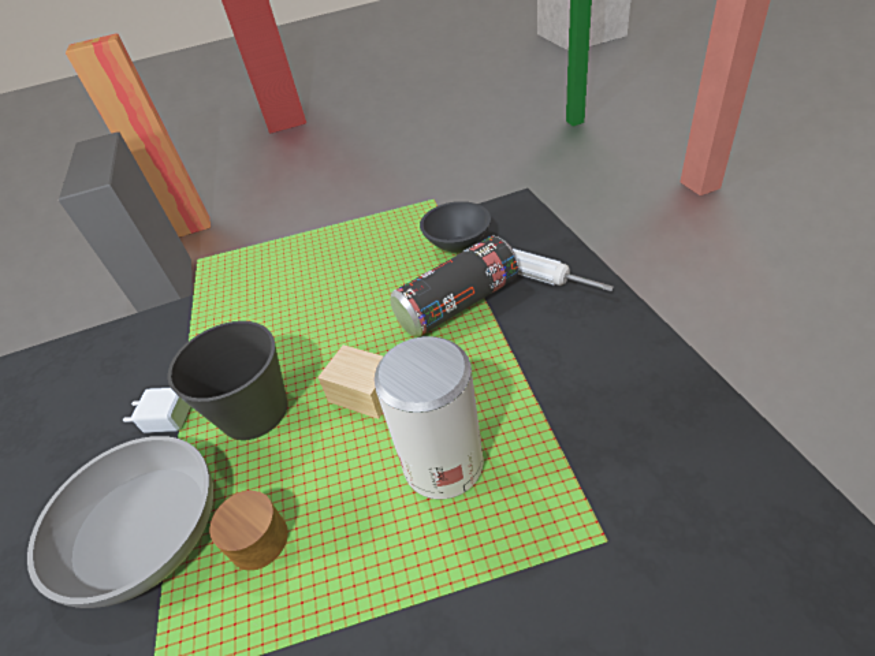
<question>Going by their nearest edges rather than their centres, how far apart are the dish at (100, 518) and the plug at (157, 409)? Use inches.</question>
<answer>1.0</answer>
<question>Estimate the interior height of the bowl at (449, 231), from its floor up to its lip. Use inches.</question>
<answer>1.3</answer>
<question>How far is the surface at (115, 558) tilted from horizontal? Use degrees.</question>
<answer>0</answer>
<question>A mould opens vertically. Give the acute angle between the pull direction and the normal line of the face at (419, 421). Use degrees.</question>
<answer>90</answer>
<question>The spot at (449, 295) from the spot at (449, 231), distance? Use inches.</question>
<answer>6.2</answer>
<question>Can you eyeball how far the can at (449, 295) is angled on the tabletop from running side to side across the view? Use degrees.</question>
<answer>36</answer>
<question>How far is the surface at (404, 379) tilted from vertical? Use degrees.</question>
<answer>90</answer>
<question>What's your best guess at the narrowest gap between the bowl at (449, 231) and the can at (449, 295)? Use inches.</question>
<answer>0.6</answer>
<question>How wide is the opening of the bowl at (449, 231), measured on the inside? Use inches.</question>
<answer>3.0</answer>
